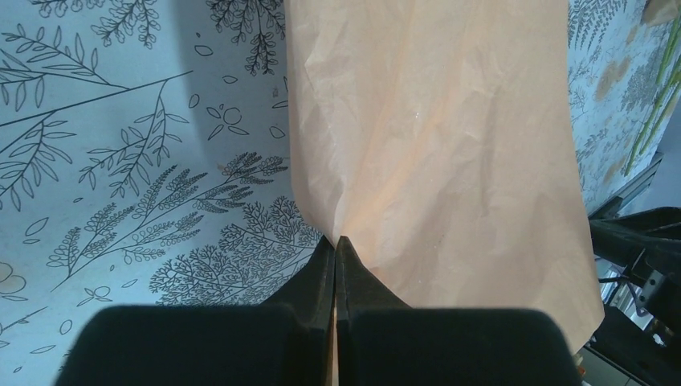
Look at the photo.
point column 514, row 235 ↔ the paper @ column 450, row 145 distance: 8.8cm
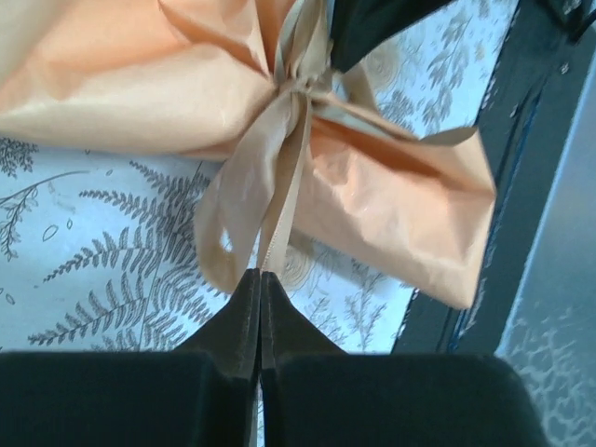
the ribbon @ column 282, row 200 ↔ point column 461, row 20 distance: 25.1cm
